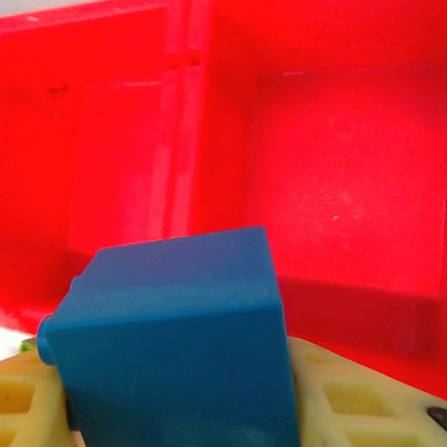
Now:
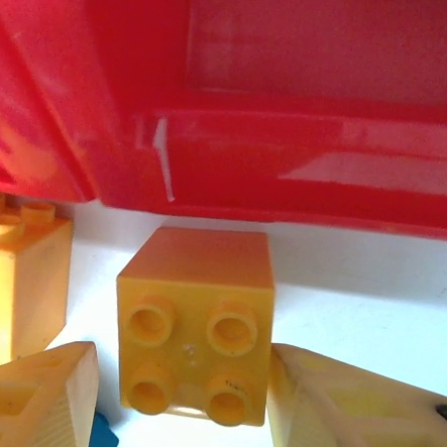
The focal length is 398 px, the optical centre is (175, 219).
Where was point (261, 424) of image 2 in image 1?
moved
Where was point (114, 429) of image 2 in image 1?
out of view
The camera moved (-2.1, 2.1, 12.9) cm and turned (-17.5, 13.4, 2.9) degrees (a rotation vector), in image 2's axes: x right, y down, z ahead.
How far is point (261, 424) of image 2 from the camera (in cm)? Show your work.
Match in image 1: it moved, so can't triangulate
Estimated depth ≈ 8.1 cm
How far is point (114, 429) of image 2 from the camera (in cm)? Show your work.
Match in image 1: out of view, so can't triangulate
Estimated depth ≈ 13.7 cm
